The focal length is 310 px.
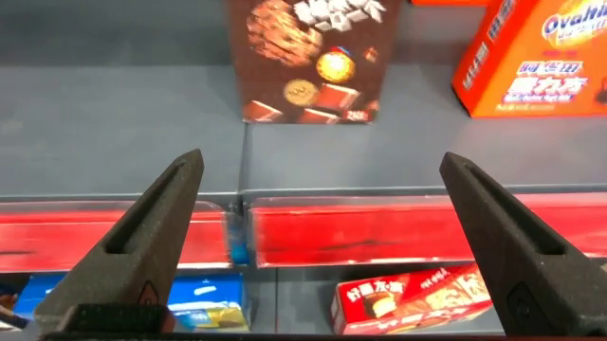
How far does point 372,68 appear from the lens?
0.19 m

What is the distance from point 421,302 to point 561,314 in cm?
43.7

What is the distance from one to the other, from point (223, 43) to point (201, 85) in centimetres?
6.4

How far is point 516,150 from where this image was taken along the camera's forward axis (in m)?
0.21

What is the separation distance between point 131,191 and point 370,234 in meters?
0.15

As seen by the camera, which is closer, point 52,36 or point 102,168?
point 102,168

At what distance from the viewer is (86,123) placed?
0.22m

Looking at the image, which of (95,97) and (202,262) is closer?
(202,262)

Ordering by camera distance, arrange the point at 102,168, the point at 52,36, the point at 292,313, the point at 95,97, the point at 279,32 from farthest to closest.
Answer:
the point at 292,313
the point at 52,36
the point at 95,97
the point at 102,168
the point at 279,32

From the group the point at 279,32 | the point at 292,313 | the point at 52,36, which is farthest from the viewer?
the point at 292,313

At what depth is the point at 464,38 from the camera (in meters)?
0.30

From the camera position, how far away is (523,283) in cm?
7.8

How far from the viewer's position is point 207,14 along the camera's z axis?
1.061ft

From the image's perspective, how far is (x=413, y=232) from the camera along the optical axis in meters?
0.19

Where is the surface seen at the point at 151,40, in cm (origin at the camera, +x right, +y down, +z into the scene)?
(-14.1, -12.2, 29.1)

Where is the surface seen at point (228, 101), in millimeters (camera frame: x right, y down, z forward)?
(-56, -52, 239)

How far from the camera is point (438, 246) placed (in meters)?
0.20

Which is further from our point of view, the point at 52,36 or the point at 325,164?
the point at 52,36

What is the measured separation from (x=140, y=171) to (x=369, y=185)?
5.71 inches

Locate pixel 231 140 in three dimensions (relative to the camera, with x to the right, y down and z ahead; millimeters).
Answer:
(-48, -20, 215)

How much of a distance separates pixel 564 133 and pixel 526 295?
8.23 inches

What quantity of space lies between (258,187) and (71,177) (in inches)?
4.64

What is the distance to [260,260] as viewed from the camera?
0.627ft
